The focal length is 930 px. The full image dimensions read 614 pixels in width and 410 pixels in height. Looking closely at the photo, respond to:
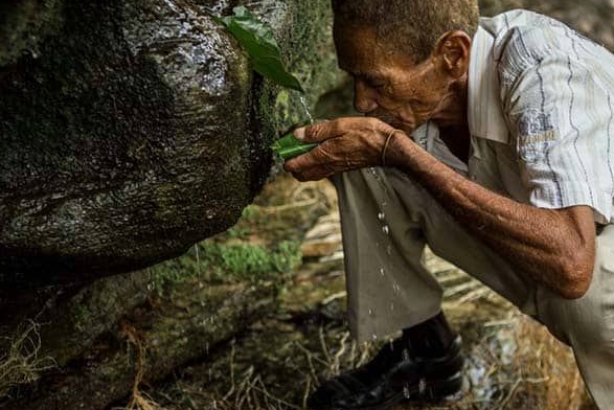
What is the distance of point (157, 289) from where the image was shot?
3.18 meters

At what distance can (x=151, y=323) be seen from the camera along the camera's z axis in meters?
3.02

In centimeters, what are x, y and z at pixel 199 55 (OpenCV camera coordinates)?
(-24, -34, 209)

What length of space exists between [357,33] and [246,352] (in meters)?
1.37

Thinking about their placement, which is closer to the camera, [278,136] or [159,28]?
[159,28]

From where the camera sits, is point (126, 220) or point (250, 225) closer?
point (126, 220)

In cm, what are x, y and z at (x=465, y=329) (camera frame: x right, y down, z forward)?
(59, 47, 348)

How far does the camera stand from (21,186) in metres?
2.07

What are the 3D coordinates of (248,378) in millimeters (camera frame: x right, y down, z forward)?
(-194, 574, 3085)

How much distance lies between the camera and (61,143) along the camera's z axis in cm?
207

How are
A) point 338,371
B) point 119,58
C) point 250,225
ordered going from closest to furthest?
point 119,58 < point 338,371 < point 250,225

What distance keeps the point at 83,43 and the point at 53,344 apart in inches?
40.7

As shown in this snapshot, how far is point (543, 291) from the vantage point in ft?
7.89

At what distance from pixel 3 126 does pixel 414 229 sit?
1.31 meters

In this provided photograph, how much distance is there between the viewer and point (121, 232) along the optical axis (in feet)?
7.19

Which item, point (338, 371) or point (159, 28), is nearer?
point (159, 28)

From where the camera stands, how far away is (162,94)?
2.05 m

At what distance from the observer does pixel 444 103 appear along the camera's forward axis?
250cm

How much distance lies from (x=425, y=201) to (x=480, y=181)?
0.69ft

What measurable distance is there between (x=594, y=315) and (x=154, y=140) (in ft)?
3.83

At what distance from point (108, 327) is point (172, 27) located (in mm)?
1148

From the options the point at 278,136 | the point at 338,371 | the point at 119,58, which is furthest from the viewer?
the point at 338,371

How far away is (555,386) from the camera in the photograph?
3208 millimetres
